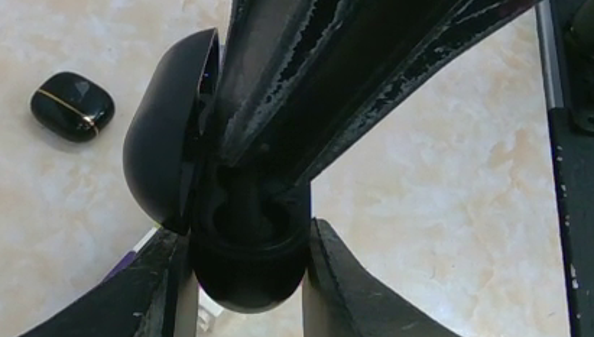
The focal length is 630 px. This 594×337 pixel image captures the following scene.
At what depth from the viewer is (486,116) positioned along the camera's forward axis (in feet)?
1.645

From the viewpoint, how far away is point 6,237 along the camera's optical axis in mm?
378

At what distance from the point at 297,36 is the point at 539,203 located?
1.375 feet

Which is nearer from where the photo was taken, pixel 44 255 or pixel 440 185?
pixel 44 255

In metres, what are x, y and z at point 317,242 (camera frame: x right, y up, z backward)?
(0.004, -0.014, -0.123)

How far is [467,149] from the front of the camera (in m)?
0.481

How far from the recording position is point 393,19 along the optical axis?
0.090 m

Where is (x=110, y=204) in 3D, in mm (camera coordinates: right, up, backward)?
(-123, -24, -404)

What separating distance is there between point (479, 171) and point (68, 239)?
29.4 centimetres

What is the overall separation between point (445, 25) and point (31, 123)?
390 mm

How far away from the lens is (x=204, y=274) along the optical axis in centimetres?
11.8

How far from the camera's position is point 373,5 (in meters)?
0.087

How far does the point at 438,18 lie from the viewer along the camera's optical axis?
9.0 centimetres

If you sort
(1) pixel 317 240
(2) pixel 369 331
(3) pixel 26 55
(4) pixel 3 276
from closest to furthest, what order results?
(2) pixel 369 331 → (1) pixel 317 240 → (4) pixel 3 276 → (3) pixel 26 55

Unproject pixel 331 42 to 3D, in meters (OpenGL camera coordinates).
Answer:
(0.005, 0.018, -0.091)

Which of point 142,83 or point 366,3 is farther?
point 142,83

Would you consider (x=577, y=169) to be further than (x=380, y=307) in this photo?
Yes

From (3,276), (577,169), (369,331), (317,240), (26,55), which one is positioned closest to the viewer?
(369,331)

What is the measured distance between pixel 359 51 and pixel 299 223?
4.1 cm

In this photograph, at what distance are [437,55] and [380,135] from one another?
379 millimetres

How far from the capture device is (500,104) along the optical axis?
510mm

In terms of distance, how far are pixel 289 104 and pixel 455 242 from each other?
361mm

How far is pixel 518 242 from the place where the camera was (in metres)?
0.449
